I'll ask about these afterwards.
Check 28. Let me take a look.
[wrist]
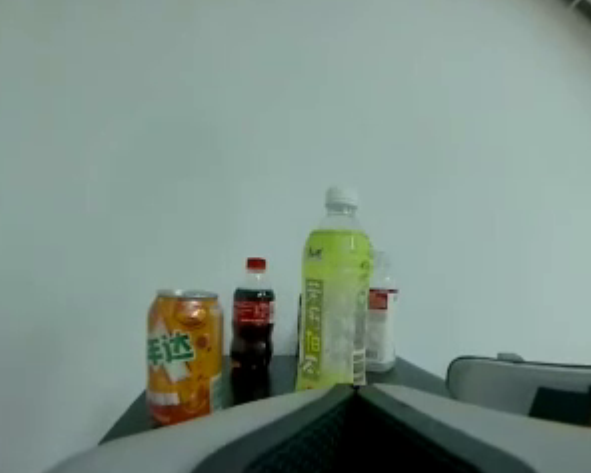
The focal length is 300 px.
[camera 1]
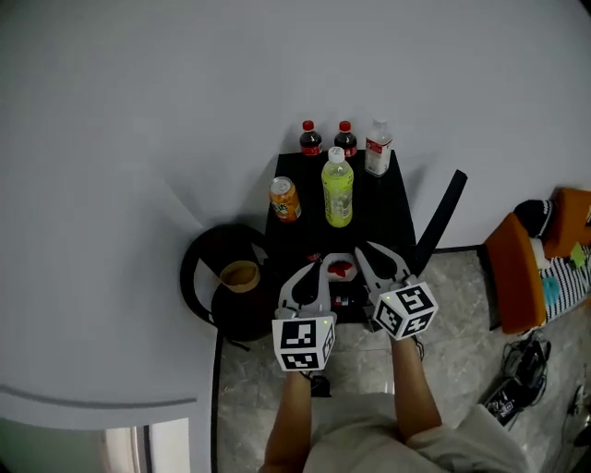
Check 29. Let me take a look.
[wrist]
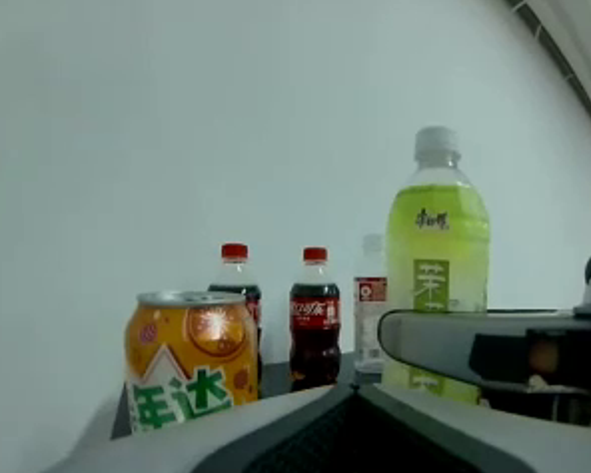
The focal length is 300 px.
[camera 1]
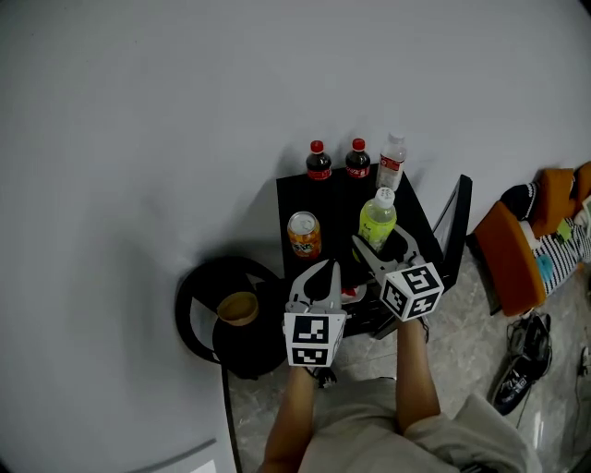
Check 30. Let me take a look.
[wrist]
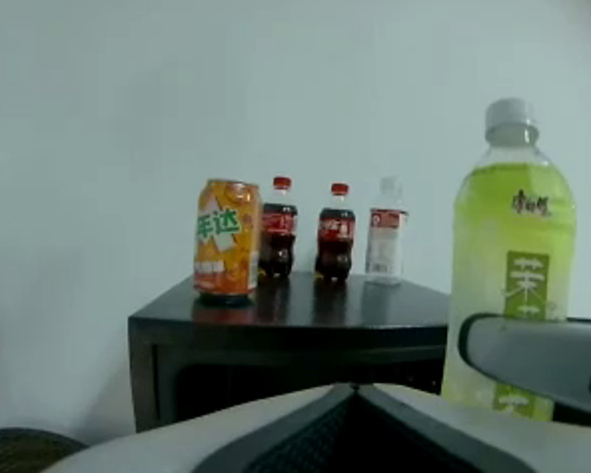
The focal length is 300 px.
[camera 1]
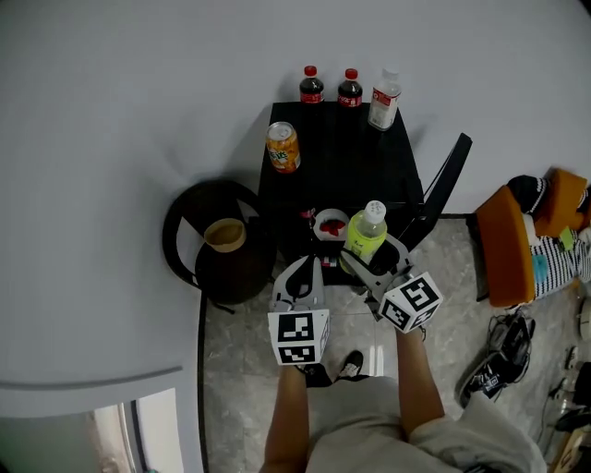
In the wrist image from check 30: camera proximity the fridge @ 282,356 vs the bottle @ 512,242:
the bottle
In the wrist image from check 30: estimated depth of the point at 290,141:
60.9 cm
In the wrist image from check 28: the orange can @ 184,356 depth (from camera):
22.8 cm
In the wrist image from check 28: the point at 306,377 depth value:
23.9 cm
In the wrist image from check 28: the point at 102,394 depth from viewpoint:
48.1 cm
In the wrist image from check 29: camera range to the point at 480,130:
83.0 cm
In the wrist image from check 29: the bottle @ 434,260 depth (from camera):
15.3 cm
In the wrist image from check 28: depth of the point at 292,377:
40.0 cm
